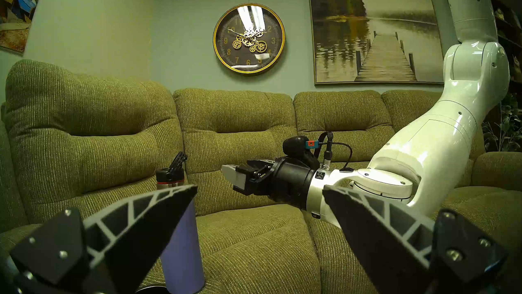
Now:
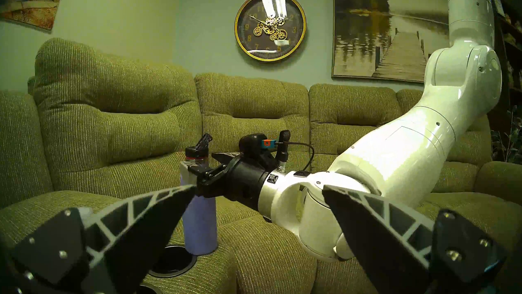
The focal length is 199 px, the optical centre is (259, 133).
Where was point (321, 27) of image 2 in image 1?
[300, 36]
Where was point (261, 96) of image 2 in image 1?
[244, 109]
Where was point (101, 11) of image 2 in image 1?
[74, 30]
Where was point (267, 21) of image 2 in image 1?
[245, 34]
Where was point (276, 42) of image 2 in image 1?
[256, 54]
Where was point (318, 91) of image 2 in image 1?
[303, 99]
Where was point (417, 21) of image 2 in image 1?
[395, 22]
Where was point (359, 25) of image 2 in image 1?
[337, 32]
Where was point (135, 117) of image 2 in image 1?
[108, 139]
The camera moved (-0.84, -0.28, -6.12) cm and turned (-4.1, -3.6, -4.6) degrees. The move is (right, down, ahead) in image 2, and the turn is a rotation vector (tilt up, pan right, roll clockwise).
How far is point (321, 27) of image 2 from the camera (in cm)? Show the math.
Match in image 1: (300, 36)
Lens distortion: small
With the camera's turn undone = (300, 36) rotated by (4.1, 3.6, 4.6) degrees = (324, 20)
Disparity in y = 20 − 27 = -7 px, too small to triangulate
Depth by eye ≈ 157.9 cm
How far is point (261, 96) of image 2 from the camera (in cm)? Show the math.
Match in image 1: (244, 109)
Lens distortion: small
With the camera's turn undone = (244, 109) rotated by (4.1, 3.6, 4.6) degrees = (259, 94)
Disparity in x = 259 − 261 = -2 px, too small to triangulate
Depth by eye ≈ 119.2 cm
